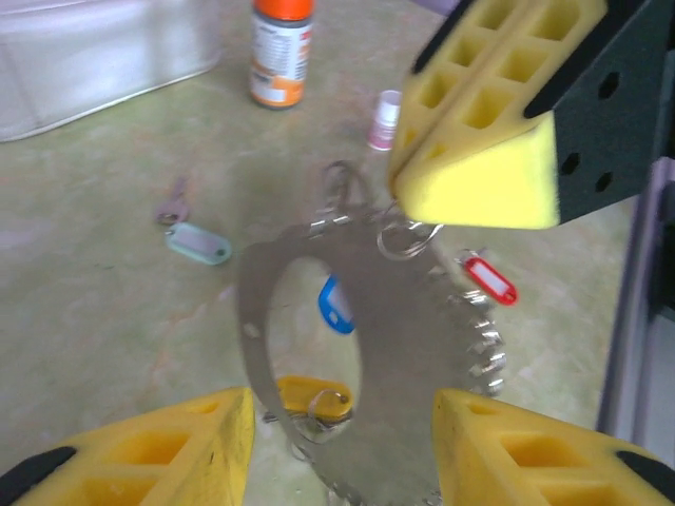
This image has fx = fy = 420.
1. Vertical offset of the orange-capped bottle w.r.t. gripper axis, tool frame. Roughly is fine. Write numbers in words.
Up by seven centimetres.
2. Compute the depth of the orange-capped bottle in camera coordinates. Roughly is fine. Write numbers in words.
Thirty-five centimetres.
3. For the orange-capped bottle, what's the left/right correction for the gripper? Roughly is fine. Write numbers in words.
Left by five centimetres.
